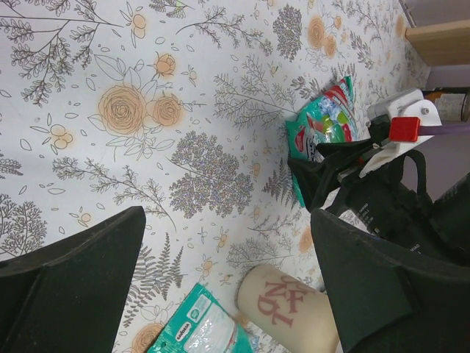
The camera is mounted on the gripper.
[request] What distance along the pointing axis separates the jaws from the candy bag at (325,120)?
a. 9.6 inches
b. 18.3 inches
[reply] a
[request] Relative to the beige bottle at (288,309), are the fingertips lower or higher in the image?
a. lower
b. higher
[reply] b
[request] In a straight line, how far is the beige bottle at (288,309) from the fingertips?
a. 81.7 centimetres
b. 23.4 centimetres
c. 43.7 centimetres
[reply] b
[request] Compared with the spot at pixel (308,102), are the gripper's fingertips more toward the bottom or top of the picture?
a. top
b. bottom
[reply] b
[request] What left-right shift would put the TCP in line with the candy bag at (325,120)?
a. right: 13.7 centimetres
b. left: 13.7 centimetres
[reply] a
